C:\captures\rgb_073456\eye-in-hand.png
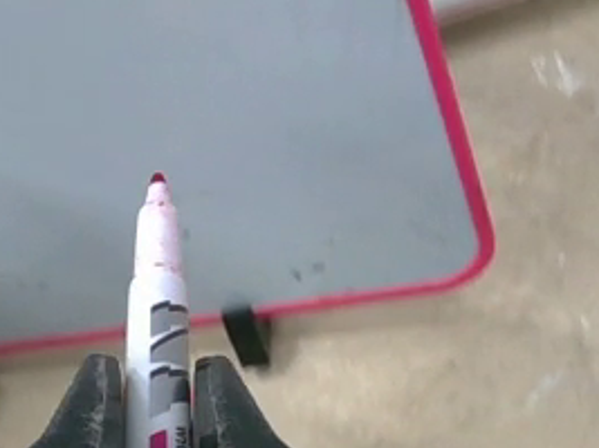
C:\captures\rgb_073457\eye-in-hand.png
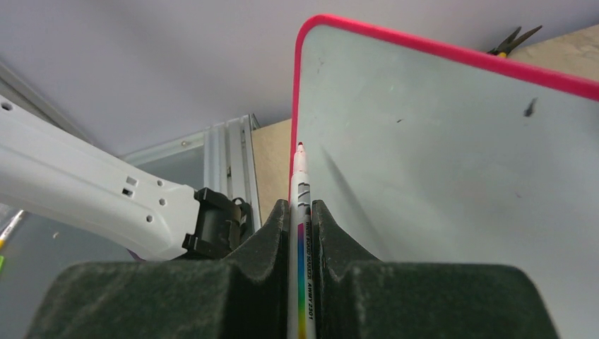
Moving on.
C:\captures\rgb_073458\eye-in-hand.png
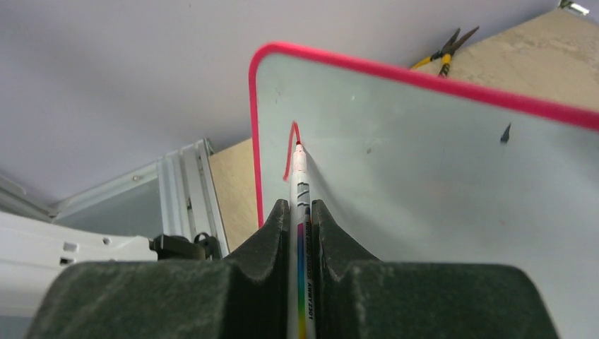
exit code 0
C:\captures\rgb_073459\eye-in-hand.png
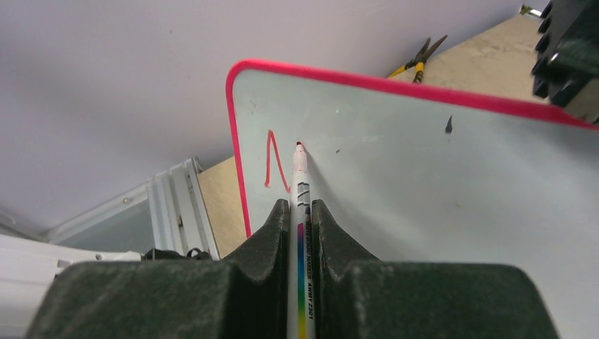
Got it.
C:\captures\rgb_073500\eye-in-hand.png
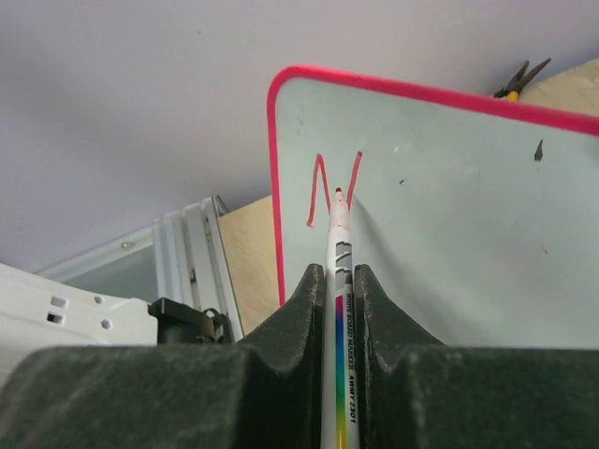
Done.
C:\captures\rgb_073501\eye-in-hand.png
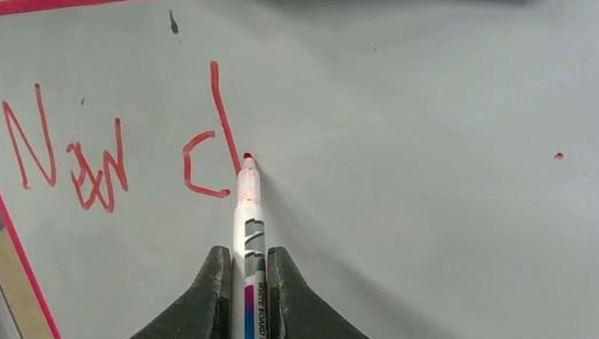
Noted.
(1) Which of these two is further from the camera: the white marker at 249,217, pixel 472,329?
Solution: pixel 472,329
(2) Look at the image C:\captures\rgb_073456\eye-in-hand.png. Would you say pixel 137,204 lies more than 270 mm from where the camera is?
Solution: yep
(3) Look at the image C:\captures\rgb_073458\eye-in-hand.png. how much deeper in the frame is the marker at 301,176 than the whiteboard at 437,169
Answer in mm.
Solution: around 24 mm
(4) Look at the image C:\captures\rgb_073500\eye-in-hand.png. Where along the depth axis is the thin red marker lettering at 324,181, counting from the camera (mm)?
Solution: around 223 mm
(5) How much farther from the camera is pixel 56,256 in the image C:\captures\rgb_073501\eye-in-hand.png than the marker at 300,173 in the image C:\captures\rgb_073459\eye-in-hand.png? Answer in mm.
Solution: 100 mm
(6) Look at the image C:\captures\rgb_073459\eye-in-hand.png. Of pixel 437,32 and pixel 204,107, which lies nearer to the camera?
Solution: pixel 204,107
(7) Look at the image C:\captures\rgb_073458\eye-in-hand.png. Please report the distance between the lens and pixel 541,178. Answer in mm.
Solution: around 115 mm
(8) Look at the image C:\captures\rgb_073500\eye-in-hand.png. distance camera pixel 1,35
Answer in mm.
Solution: around 404 mm
